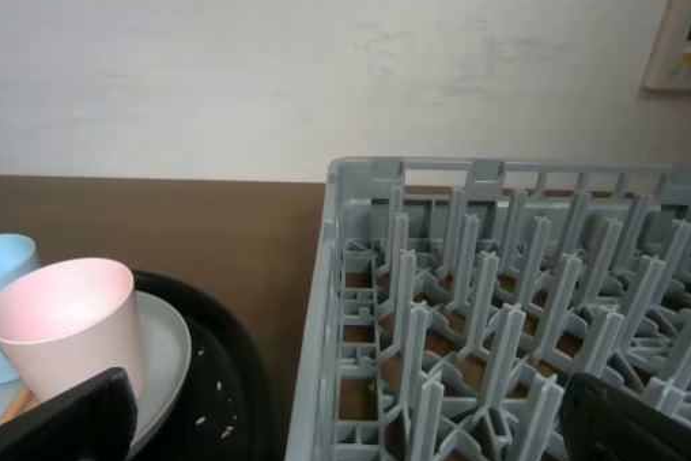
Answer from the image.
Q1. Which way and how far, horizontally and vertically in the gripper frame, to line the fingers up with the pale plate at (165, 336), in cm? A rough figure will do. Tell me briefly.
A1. Shift 14 cm left and 14 cm down.

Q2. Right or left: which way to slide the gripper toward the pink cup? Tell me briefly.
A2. For the pink cup, it's left.

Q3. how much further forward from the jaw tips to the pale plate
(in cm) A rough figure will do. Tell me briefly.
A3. Approximately 20 cm.

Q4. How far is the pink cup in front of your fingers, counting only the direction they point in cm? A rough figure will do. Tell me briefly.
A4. Still 16 cm.

